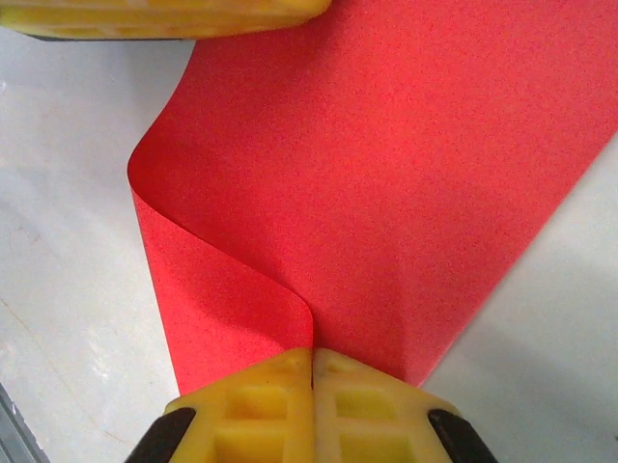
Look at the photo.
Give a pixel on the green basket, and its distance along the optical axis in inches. I can't answer that: there isn't a green basket in the photo.
Does the photo show a red paper? Return a boolean. true
How far is it from pixel (254,390) over to pixel (75,332)? 5.2 inches
Let me know the depth of pixel (459,279). 3.0 inches
